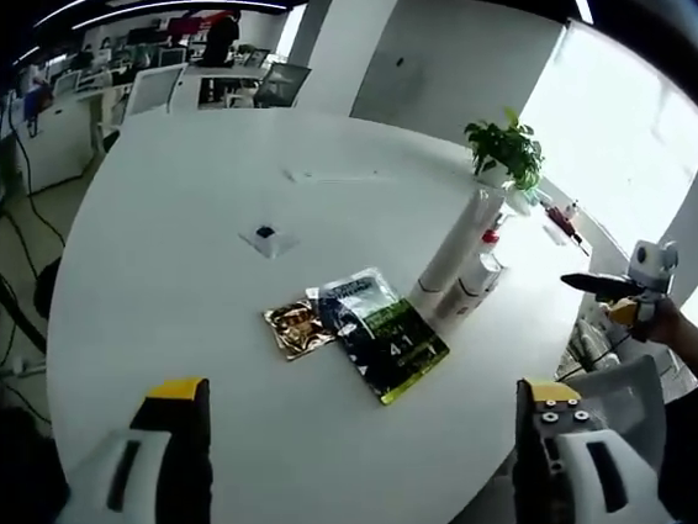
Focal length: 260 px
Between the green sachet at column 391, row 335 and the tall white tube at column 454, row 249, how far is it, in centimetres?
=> I'd say 12.4 cm.
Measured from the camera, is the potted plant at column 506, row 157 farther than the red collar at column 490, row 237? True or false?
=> True.
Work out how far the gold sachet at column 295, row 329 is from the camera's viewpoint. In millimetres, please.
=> That's 268 mm.
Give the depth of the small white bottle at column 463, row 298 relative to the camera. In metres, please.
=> The camera is 0.275 m from the small white bottle at column 463, row 298.
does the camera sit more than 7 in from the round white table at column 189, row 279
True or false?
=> True.
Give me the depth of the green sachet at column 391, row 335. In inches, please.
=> Maybe 11.6 in.
